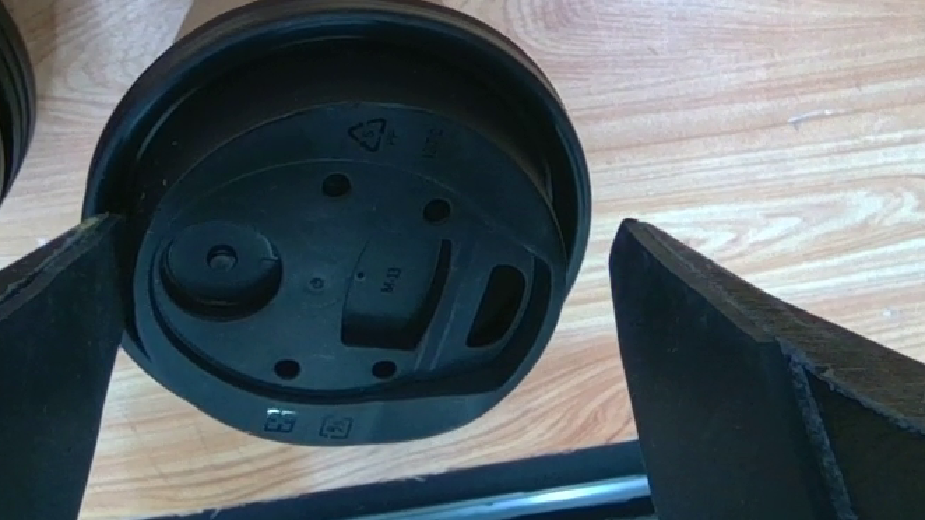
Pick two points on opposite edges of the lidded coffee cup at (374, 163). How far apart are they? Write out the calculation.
Real size ≈ 7.8 cm
Edges: (203, 411), (475, 19)
Size in pixels = √((475 − 203)² + (411 − 19)²) = 477 px
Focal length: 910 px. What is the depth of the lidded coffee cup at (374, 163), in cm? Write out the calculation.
Depth = focal length × real size / size in pixels = 910 × 7.8 / 477 = 14.9 cm
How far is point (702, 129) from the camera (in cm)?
26.1
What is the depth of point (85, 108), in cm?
24.8
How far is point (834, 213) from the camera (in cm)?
27.7
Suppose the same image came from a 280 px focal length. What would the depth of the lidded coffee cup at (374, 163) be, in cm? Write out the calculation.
Depth = focal length × real size / size in pixels = 280 × 7.8 / 477 = 4.6 cm
